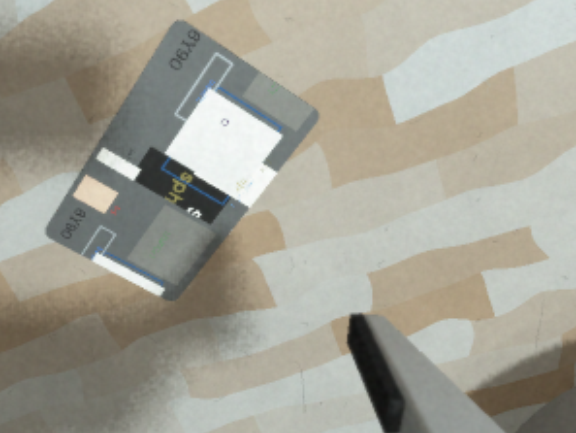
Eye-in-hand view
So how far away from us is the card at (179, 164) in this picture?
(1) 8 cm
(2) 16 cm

2

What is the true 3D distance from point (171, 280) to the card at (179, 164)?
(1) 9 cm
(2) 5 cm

2

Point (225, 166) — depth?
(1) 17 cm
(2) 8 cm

1

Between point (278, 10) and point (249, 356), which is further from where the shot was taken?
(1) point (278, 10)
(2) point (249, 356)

2

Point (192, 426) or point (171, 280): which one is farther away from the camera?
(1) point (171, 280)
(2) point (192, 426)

2

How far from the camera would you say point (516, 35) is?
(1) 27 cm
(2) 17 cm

2

